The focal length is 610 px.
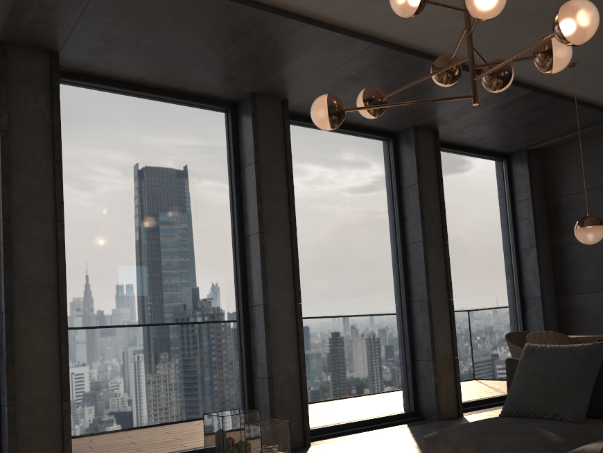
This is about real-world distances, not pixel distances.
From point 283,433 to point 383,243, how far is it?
3.84m

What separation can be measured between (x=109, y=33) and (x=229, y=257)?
1.95 metres

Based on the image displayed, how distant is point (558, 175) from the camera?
7.45 meters

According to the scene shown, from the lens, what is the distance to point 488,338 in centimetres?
693

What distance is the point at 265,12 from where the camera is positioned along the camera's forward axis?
13.5 feet

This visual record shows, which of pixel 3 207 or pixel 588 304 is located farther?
pixel 588 304

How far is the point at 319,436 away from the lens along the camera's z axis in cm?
527

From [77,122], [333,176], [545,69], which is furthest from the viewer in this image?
[333,176]

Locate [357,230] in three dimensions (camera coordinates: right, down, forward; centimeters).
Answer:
(56, 4, 612)

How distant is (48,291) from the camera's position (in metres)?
4.14

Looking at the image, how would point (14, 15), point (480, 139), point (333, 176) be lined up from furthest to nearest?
point (480, 139), point (333, 176), point (14, 15)

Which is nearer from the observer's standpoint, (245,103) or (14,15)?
(14,15)

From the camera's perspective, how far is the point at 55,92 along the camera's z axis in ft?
14.5

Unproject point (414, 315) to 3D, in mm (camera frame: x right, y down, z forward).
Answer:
(1161, 919, 6217)

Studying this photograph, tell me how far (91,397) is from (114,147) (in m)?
1.91

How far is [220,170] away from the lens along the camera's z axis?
538cm

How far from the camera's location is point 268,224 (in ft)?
17.1

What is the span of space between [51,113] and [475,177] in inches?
189

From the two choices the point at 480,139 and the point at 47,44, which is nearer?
the point at 47,44

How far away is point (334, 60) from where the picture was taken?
4.83 meters

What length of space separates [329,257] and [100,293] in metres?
2.19

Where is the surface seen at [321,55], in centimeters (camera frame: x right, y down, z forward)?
(16, -127, 475)

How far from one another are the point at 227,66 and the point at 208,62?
16cm
